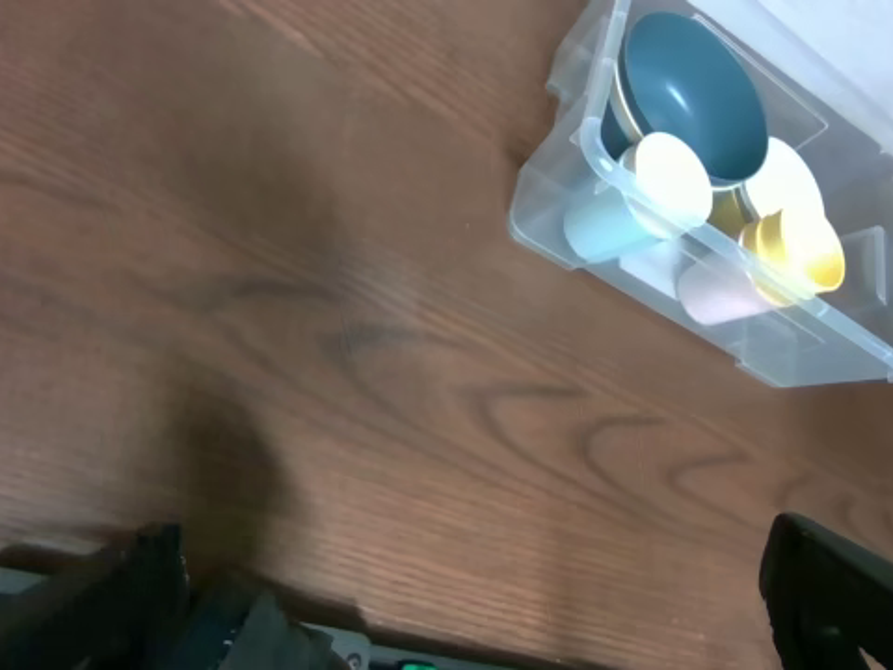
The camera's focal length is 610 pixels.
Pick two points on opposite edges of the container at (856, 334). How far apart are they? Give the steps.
Actual span ~ 28.3 cm
Edges: (685, 326), (831, 67)
Span in the image = sqrt((831 - 685)**2 + (326 - 67)**2) = 297 px
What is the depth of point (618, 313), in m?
0.534
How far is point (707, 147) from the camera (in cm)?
56.8
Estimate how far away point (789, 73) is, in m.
0.569
